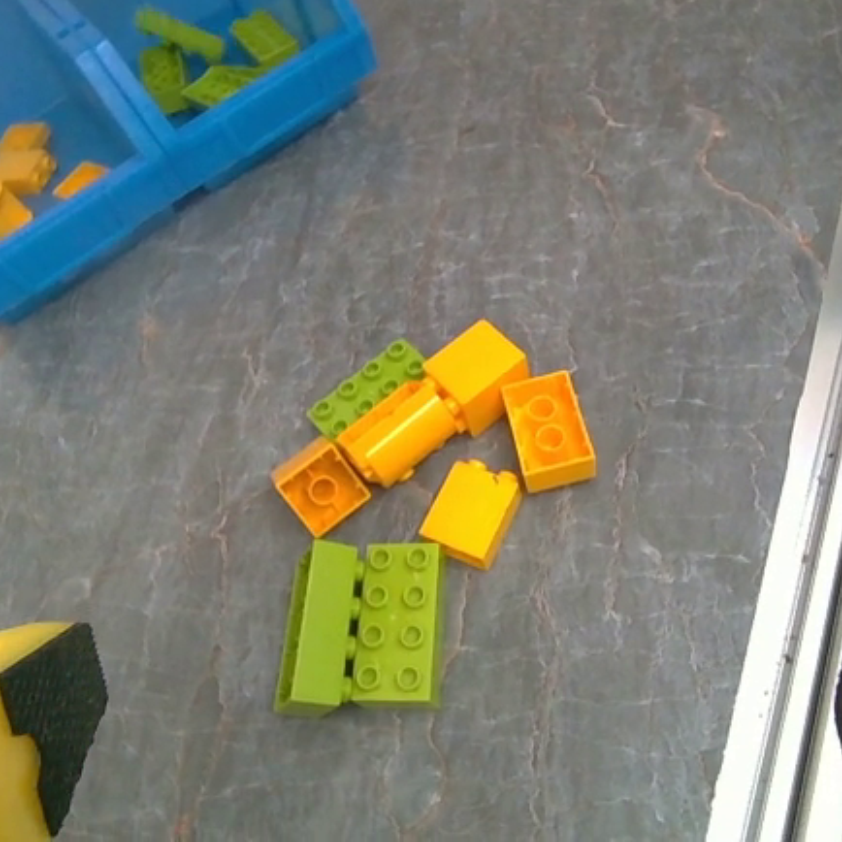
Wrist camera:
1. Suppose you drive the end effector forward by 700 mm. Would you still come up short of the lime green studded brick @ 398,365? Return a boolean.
false
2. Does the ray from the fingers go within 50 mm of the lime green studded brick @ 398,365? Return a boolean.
false
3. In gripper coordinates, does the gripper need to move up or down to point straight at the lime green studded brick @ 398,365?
down
